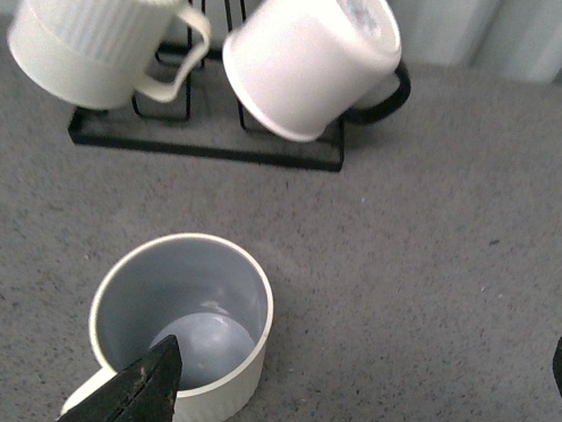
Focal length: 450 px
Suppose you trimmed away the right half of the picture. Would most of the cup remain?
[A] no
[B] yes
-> B
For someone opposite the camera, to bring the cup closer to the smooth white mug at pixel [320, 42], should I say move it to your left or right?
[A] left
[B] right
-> A
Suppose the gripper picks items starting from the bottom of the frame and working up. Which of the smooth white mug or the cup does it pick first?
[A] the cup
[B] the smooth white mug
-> A
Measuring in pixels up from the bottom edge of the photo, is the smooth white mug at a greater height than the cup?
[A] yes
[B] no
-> A
